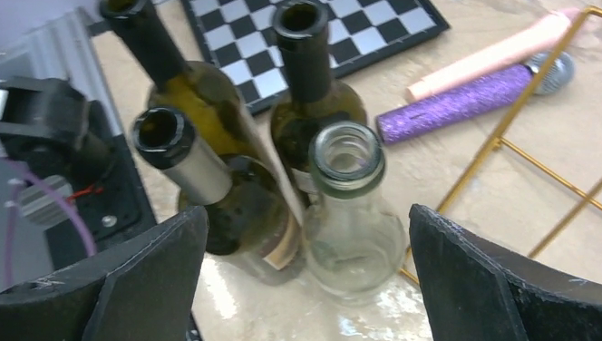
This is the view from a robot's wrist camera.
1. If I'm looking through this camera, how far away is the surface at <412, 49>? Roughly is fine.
Around 526 mm
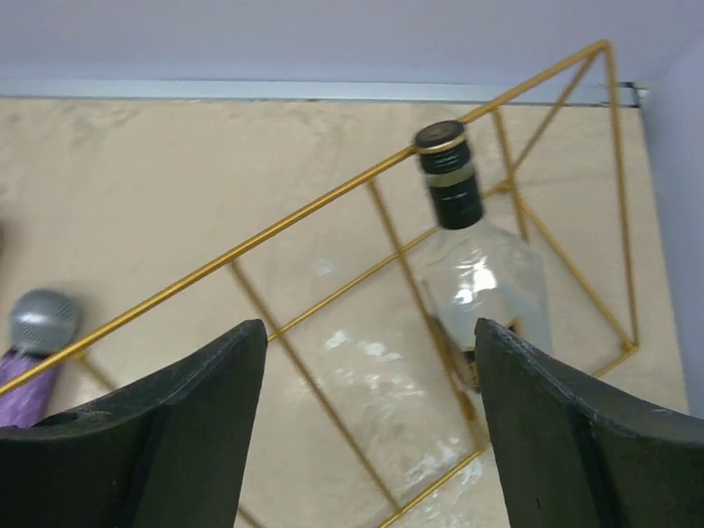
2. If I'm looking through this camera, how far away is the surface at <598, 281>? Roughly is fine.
Around 452 mm
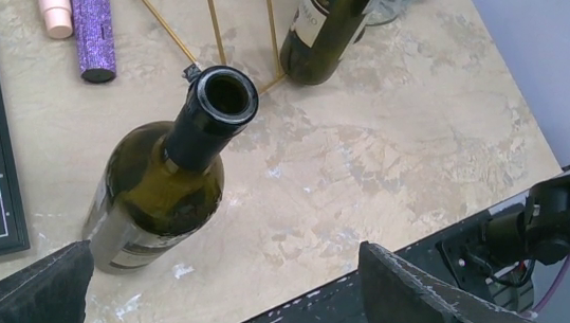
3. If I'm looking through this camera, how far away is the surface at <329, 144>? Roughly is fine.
Around 595 mm
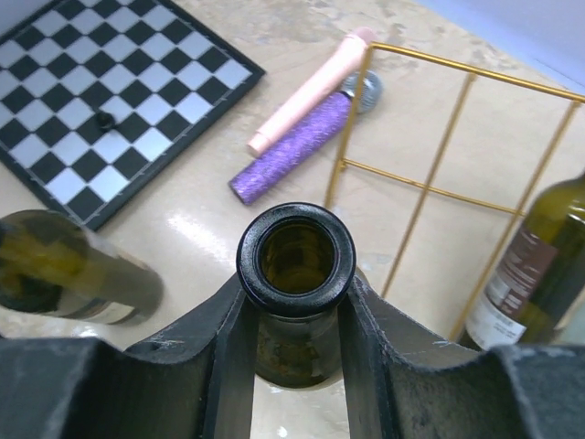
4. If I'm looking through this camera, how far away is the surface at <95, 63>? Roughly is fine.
Around 537 mm
